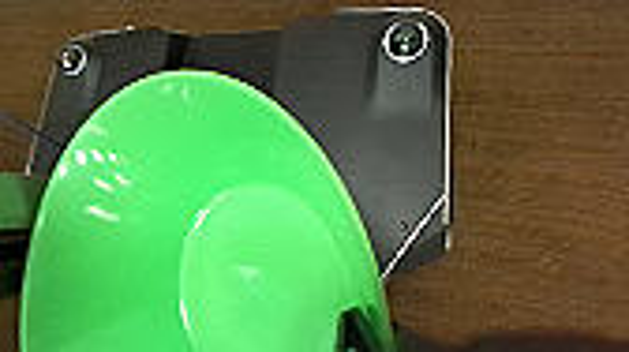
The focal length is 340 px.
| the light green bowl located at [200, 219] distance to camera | 17.9 centimetres |
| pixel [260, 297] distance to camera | 16.5 centimetres |
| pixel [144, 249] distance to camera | 17.8 centimetres |
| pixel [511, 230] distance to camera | 53.2 centimetres |
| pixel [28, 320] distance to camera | 16.5 centimetres |
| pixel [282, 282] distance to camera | 16.0 centimetres |
